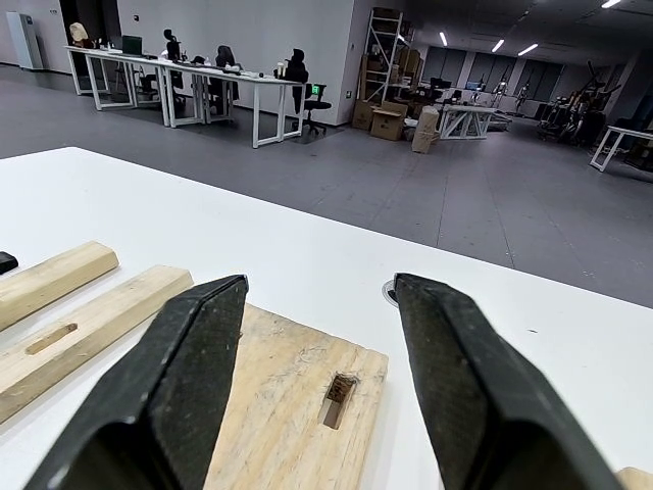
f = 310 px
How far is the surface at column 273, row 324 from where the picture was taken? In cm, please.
24.1 centimetres

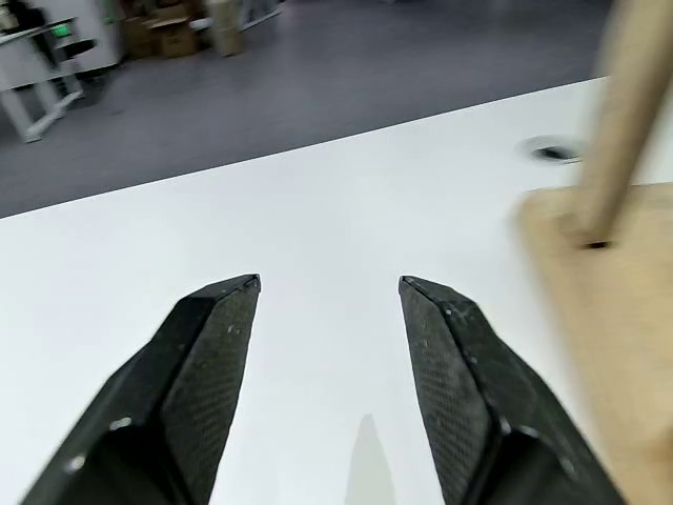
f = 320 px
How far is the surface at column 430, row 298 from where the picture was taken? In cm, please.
7.6 centimetres

